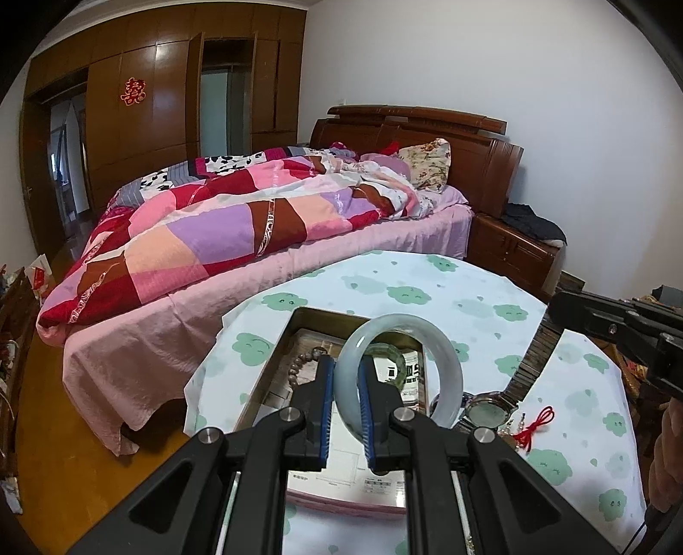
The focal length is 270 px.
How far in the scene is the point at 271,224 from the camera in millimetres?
793

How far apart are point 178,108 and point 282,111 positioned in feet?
4.318

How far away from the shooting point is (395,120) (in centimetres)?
185.6

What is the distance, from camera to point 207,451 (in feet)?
0.179

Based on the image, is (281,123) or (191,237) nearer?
(191,237)

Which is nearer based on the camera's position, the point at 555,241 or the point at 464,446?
the point at 464,446

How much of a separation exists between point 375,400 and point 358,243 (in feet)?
2.866

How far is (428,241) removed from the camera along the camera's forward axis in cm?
116.2

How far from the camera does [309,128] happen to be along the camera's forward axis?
9.544 feet

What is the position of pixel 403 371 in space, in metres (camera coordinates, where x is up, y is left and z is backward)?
(-0.100, -0.066, -0.265)

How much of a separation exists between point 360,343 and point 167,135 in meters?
3.187

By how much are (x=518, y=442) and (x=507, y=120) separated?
184.1cm

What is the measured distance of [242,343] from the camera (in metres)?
0.293

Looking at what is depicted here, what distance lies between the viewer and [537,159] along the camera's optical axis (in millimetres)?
1193

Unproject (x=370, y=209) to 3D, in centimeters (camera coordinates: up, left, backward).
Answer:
(28.3, -11.8, -106.9)

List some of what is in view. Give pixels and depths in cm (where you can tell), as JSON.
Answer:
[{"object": "open rectangular metal tin", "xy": [297, 318], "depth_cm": 30.5}, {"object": "pale bangle", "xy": [400, 367]}]

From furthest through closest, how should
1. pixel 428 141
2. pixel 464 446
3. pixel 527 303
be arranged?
pixel 428 141
pixel 527 303
pixel 464 446

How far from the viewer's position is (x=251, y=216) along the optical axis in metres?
0.770
